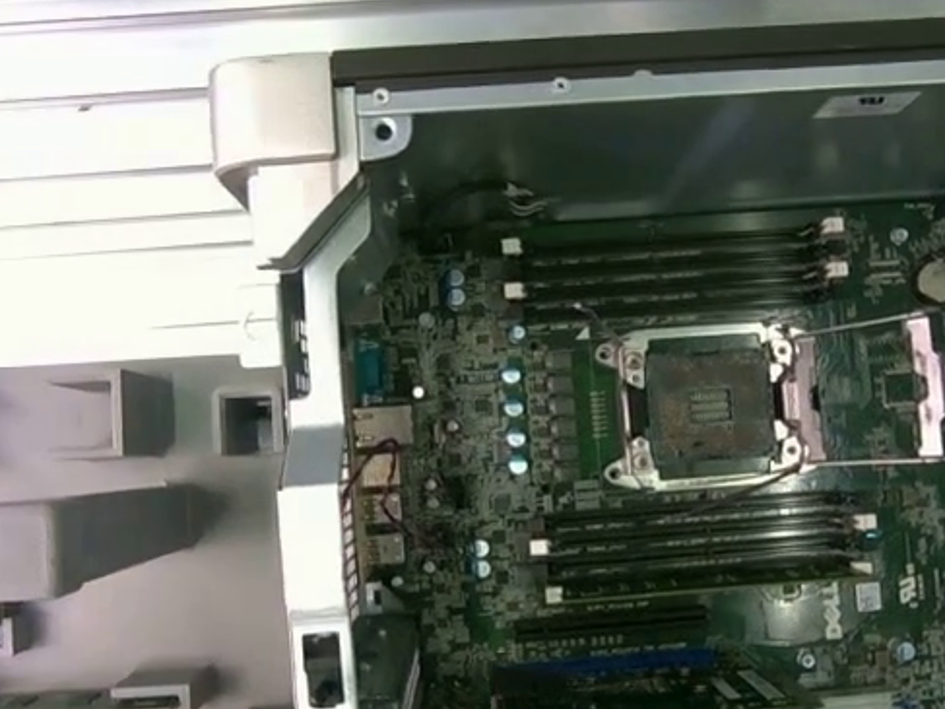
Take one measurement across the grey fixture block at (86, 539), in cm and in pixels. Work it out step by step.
Actual size: about 2.7 cm
Opposite edges: (82, 496), (91, 579)
Size in pixels = sqrt((91 - 82)^2 + (579 - 496)^2) = 83 px
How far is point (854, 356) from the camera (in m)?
0.364
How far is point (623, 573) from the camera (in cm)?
35.5
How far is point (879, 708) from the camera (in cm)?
34.8
